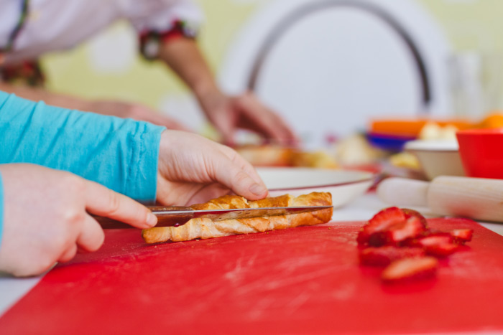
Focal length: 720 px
1. Give an estimate of the distance between the knife at (189, 214) and the sliced strawberry at (387, 255). [centimetres]
14.6
2. Find the distance between the golden baked crust at (245, 224) and the camera. [centimetres]
53.4
3. Which one is closer to the lens, the point at (474, 196) or the sliced strawberry at (387, 255), in this image?
sliced strawberry at (387, 255)
4. Tell me which of the point at (417, 234) and the point at (478, 161) is more distant from the lens.
point at (478, 161)
